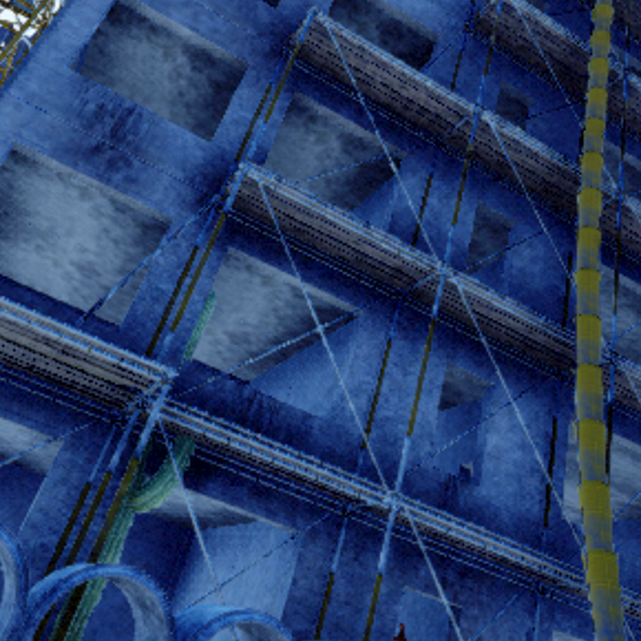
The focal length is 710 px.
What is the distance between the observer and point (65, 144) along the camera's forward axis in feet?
39.6

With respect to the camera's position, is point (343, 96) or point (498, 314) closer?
point (498, 314)

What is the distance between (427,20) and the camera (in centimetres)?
1686

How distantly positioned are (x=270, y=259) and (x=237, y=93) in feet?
11.7

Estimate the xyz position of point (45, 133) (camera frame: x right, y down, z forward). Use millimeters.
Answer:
(-4694, -3262, 11967)

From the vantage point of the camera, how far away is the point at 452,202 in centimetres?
1550

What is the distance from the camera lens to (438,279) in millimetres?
13065

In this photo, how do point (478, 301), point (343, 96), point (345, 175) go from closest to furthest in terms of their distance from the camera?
point (478, 301)
point (343, 96)
point (345, 175)

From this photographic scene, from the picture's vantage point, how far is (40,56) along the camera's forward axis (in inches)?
483

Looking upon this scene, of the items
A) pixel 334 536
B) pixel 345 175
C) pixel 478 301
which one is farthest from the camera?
pixel 345 175

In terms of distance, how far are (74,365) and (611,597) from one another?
7.81 meters

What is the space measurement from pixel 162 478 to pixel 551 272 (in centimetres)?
980

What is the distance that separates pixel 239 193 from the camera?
12.3 meters

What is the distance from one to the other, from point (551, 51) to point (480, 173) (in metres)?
4.23

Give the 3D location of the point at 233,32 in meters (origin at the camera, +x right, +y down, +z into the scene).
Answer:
(-1.85, -6.13, 14.19)

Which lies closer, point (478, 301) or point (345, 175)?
point (478, 301)

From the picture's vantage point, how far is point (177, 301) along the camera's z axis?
12245mm

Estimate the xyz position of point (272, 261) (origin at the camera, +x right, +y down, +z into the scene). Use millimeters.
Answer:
(-859, -1181, 13199)

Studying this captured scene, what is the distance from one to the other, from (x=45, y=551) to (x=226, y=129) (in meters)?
7.60

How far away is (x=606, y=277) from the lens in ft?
60.2

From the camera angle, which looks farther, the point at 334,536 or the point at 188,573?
the point at 188,573

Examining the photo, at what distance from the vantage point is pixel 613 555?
10545 millimetres

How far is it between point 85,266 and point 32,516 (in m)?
7.54
